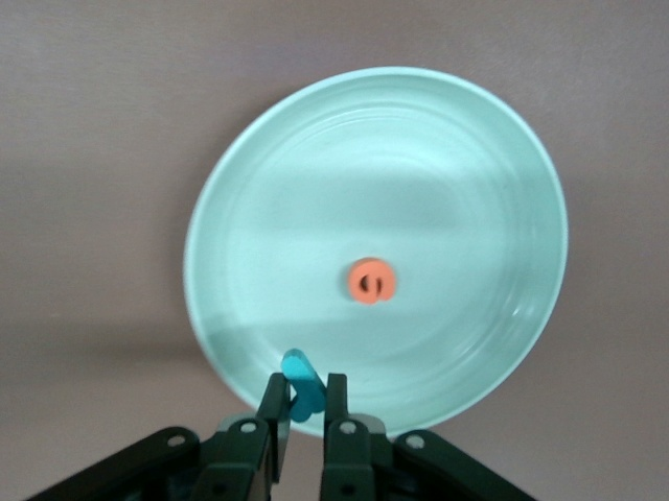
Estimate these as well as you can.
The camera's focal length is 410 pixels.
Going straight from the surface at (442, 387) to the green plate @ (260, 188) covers 6.2 in.
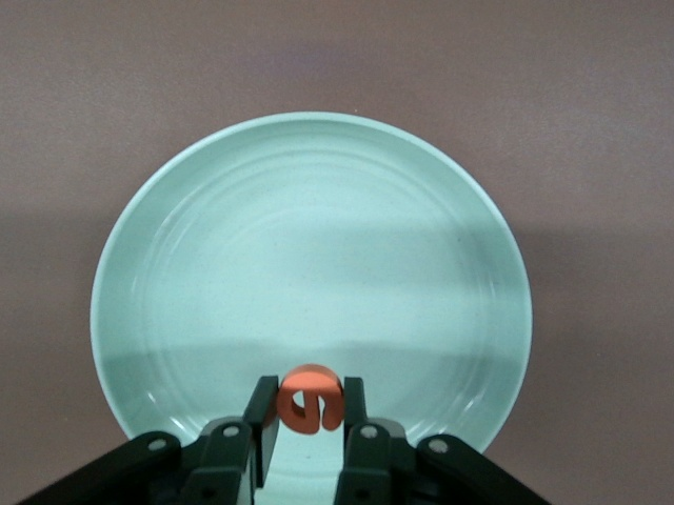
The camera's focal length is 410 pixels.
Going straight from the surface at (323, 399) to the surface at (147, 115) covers 5.9 in.
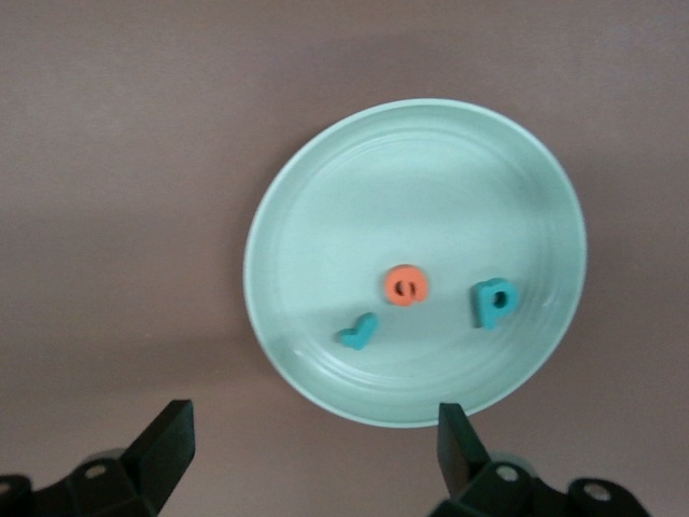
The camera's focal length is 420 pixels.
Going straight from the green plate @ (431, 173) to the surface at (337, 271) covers 3.2 in.
